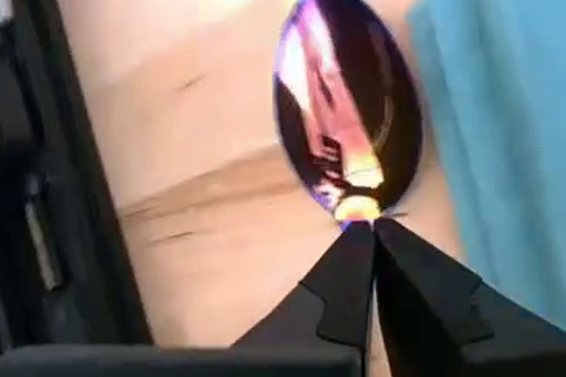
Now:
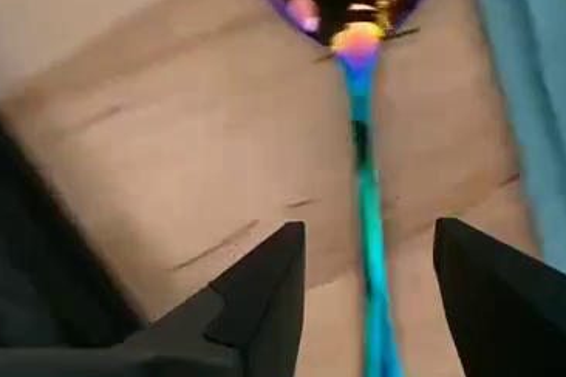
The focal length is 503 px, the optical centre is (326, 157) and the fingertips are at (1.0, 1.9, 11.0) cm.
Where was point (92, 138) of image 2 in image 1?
[168, 252]
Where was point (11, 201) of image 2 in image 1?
[101, 287]
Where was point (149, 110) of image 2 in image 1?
[211, 237]
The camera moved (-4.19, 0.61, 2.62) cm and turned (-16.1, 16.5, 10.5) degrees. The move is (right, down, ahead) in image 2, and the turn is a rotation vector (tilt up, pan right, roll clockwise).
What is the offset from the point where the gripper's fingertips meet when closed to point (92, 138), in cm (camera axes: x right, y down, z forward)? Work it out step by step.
In image 1: (168, 252)
Lens distortion: small
Corrected for the turn = (168, 252) rotated by (16.1, -16.5, -10.5) degrees = (4, 157)
Parallax in x = 4 - 92 = -88 px
Pixels from centre = 4 - 326 = -322 px
Depth = (focal length × move right - pixels from centre × move ahead) / parallax = (503 × (-4.19) - (-322) × 2.62) / (-88) = (-2107.57 - (-843.64)) / (-88) = -1263.93 / (-88) = 14.4 cm
Right of the camera = (x - centre x) × depth / focal length = (92 - 326) × 14.4 / 503 = -6.7 cm
Down from the camera = (y - centre y) × depth / focal length = (138 - 157) × 14.4 / 503 = -0.5 cm
Offset = (right, down, depth) - fingertips = (-6.7, -0.5, 14.4) - (1.0, 1.9, 11.0) = (-7.7, -2.4, 3.4) cm
Would the fingertips close on that exact spot? no
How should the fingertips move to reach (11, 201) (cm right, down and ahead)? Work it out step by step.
In image 1: (101, 287)
Lens distortion: small
Corrected for the turn = (101, 287) rotated by (16.1, -16.5, -10.5) degrees = (-67, 211)
Parallax in x = -67 - 11 = -78 px
Pixels from centre = -67 - 326 = -393 px
Depth = (focal length × move right - pixels from centre × move ahead) / parallax = (503 × (-4.19) - (-393) × 2.62) / (-78) = (-2107.57 - (-1029.66)) / (-78) = -1077.91 / (-78) = 13.8 cm
Right of the camera = (x - centre x) × depth / focal length = (11 - 326) × 13.8 / 503 = -8.6 cm
Down from the camera = (y - centre y) × depth / focal length = (201 - 157) × 13.8 / 503 = 1.2 cm
Offset = (right, down, depth) - fingertips = (-8.6, 1.2, 13.8) - (1.0, 1.9, 11.0) = (-9.6, -0.7, 2.8) cm
Would the fingertips close on that exact spot? no
